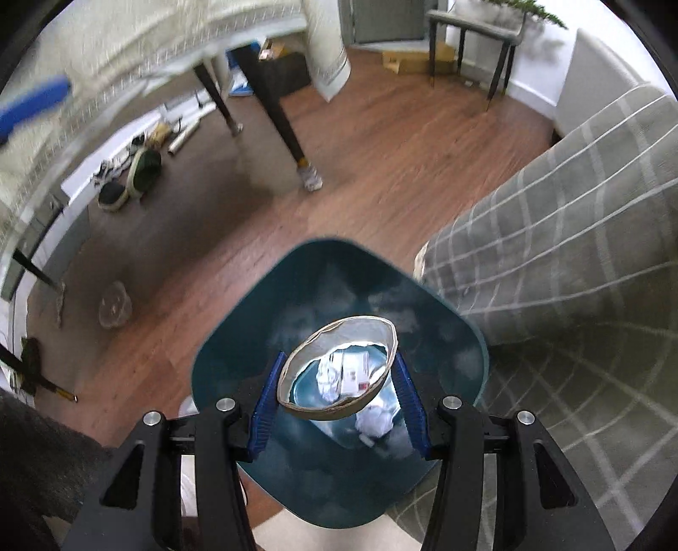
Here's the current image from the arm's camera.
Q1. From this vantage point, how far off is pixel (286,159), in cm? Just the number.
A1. 75.0

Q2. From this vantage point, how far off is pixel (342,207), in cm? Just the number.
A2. 64.1

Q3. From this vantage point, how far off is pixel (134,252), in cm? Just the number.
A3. 66.6

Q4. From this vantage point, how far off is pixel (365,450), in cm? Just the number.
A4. 38.7

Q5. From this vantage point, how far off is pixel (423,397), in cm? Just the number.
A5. 7.9

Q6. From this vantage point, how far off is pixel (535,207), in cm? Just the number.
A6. 15.0

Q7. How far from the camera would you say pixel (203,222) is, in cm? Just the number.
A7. 67.1

